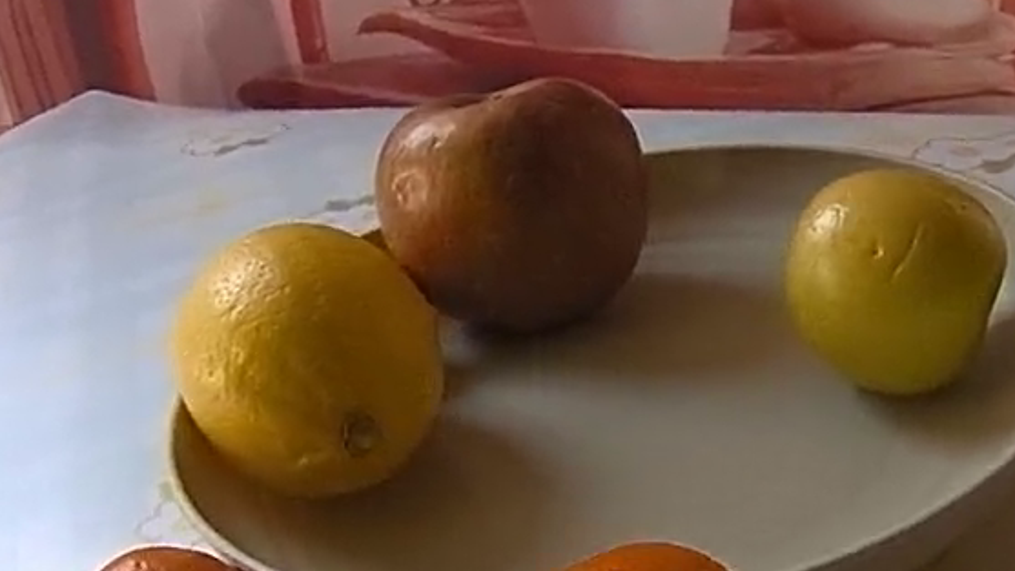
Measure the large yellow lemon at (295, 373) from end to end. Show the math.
True size ≈ 5.3 cm
Edge pixels: (218, 451), (401, 268)
Size in the image = √((401 - 218)² + (451 - 268)²) = 259 px
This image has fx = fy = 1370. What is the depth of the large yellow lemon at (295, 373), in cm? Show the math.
Depth = focal length · true size / size in the image = 1370 · 5.3 / 259 = 28.0 cm
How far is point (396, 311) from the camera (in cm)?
27.3
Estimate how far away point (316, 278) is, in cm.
26.8
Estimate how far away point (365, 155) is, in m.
0.505
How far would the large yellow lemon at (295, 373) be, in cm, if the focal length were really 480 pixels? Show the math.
Depth = focal length · true size / size in the image = 480 · 5.3 / 259 = 9.8 cm
